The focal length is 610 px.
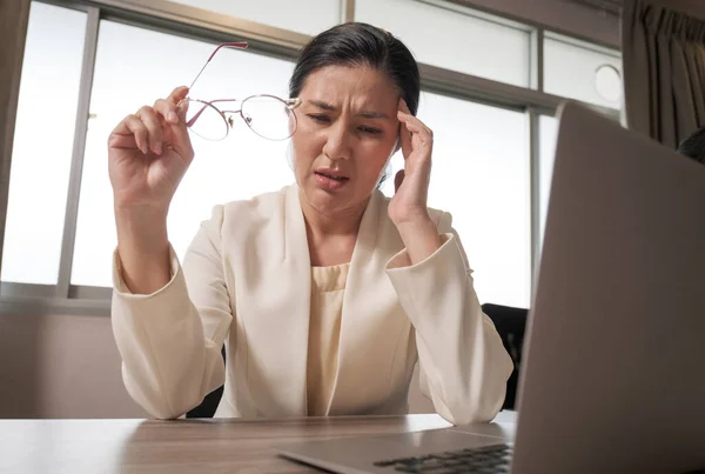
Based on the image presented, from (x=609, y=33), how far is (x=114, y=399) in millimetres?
3513

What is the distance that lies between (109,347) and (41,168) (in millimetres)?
777

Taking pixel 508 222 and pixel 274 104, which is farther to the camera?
pixel 508 222

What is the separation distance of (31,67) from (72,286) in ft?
2.96

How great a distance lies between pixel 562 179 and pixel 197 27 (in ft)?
8.92

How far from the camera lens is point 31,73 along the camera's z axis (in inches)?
97.9

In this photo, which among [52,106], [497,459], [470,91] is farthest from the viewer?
[470,91]

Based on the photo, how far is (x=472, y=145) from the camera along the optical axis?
3.51 m

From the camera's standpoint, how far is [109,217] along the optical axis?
2.61 m

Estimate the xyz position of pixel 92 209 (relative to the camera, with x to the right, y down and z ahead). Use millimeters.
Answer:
(-1098, -114, 2588)

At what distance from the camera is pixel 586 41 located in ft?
12.5

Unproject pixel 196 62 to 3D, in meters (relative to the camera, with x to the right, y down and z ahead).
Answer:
(-0.72, -0.80, 2.83)

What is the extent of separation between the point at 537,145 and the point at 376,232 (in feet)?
8.71

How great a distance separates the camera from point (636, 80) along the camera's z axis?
3643mm

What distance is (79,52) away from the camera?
8.46 ft

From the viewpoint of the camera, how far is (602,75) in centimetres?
393

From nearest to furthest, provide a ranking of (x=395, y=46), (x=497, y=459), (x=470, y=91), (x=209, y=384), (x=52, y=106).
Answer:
(x=497, y=459) < (x=209, y=384) < (x=395, y=46) < (x=52, y=106) < (x=470, y=91)

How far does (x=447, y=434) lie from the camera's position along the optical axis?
2.47ft

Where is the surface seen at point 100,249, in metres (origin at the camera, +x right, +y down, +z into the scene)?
(-1.07, 0.05, 2.60)

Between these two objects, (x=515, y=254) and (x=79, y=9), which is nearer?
(x=79, y=9)

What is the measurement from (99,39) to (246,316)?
2010 millimetres

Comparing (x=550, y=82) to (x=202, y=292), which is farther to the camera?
(x=550, y=82)

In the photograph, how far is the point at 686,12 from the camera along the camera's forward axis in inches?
151
